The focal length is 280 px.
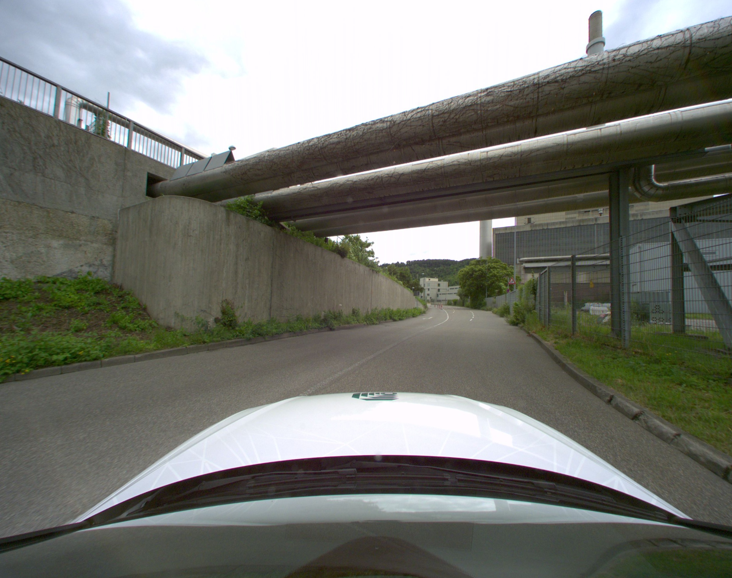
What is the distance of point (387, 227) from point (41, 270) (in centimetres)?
1237

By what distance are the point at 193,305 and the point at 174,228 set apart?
2.33 meters

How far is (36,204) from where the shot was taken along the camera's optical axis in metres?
8.35

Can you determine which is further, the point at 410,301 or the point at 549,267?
the point at 410,301

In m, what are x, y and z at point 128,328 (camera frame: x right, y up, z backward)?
(-6.14, -1.02, -7.25)

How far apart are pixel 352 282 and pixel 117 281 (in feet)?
35.7

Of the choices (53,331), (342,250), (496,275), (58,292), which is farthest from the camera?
(496,275)

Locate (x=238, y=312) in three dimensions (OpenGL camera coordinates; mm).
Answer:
(-4502, -829, -9804)

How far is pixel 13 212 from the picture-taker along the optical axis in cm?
798

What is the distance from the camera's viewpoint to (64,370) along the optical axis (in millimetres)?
5124

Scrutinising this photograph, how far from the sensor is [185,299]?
27.4 ft

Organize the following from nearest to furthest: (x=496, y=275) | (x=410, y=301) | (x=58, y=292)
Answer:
(x=58, y=292) → (x=410, y=301) → (x=496, y=275)

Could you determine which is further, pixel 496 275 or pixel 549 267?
pixel 496 275

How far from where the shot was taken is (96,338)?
6206 mm

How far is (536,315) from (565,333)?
4.52 metres

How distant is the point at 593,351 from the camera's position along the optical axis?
6.18m

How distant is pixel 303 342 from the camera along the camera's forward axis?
8638 mm

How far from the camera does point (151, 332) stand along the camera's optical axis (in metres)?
7.56

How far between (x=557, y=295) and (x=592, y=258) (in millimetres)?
2894

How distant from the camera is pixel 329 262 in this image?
1494 centimetres

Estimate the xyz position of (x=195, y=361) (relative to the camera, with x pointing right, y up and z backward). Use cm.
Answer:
(-373, -155, -609)

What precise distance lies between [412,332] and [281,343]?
213 inches

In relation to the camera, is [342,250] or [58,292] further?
[342,250]
